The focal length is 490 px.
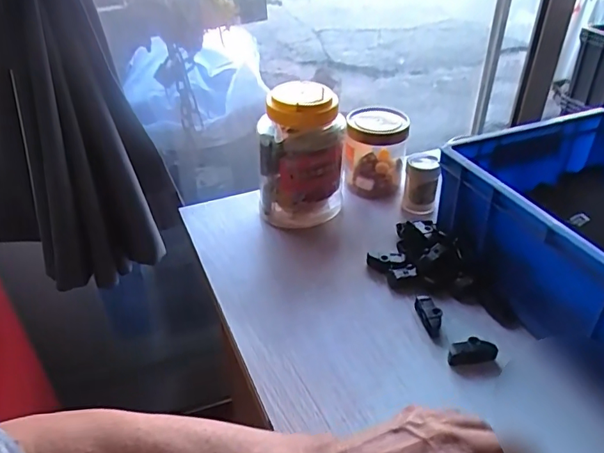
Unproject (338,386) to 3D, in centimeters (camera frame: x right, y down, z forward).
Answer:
(3.4, 14.9, 45.8)

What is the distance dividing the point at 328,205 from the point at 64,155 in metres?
0.34

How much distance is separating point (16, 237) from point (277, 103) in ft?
1.39

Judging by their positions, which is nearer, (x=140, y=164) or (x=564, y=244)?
(x=564, y=244)

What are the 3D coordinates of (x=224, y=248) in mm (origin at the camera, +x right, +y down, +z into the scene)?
(-99, 28, 627)

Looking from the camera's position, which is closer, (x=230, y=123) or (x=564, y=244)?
(x=564, y=244)

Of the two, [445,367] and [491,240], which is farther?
[491,240]

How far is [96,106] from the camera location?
532mm

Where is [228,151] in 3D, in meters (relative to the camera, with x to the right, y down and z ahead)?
(-0.174, -0.178, 1.169)

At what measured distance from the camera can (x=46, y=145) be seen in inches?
22.95

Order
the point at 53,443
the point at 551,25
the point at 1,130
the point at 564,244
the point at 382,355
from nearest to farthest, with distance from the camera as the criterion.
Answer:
the point at 53,443
the point at 564,244
the point at 382,355
the point at 1,130
the point at 551,25

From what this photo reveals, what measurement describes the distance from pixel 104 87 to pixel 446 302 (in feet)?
1.55

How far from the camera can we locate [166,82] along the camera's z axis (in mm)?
1138

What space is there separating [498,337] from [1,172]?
62.7 centimetres

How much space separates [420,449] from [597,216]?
0.43 metres

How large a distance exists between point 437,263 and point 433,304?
0.192 ft

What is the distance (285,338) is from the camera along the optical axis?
0.50 meters

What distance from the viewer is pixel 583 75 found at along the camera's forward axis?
2148mm

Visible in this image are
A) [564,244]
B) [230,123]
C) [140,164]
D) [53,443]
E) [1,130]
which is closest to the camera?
[53,443]

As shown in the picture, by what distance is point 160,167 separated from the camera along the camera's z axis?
2.361ft

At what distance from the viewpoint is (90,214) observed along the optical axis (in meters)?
0.67

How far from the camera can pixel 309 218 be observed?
66.0 centimetres

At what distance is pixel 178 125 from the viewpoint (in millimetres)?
1037
